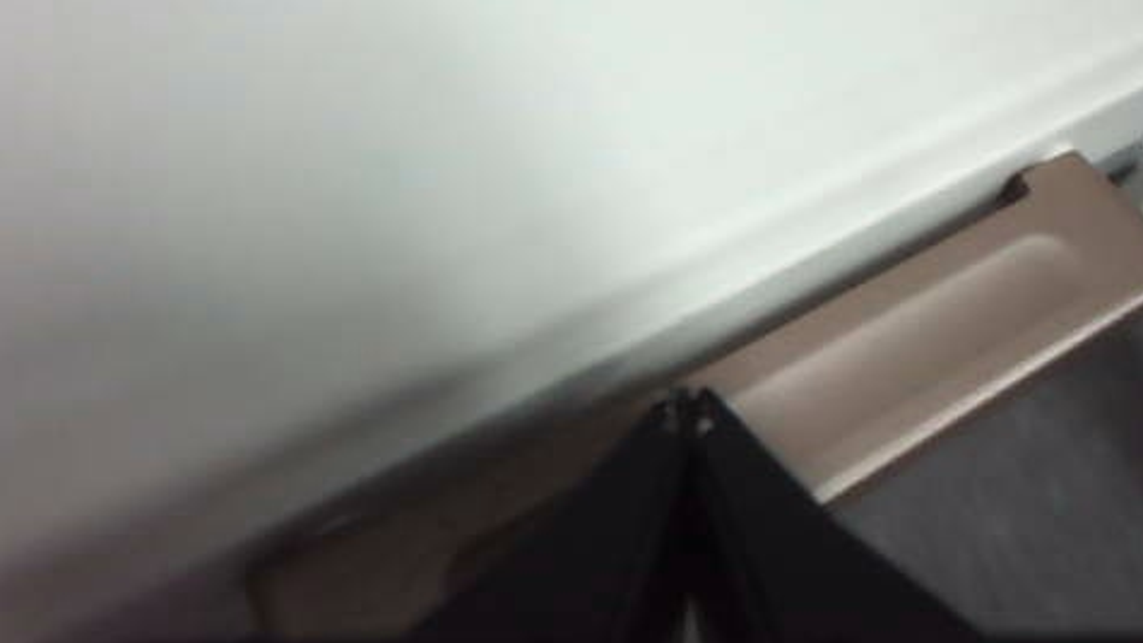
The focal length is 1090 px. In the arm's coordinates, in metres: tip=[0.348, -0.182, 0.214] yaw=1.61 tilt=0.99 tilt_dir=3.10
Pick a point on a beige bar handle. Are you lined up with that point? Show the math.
Beige bar handle: pixel (958, 328)
Spot straight below the gripper: (695, 471)
Gap right in the image ≈ 0.037 m
Gap up in the image ≈ 0.026 m
Image right, in the arm's axes = (cos(yaw), sin(yaw)) = (cos(1.61), sin(1.61)) = (-0.039, 0.999)
Image up, in the arm's axes = (-sin(yaw), cos(yaw)) = (-0.999, -0.039)
Move = gap right × image right + gap up × image up = 0.037 × (-0.039, 0.999) + 0.026 × (-0.999, -0.039) = (-0.027, 0.036) m
Target = tip + move = (0.348, -0.182) + (-0.027, 0.036) = (0.321, -0.146) m
Distance to move = √((-0.027)² + 0.036²) = 0.045 m
Lined up (within 0.02 m)? 0.045 ≥ 0.02, so no
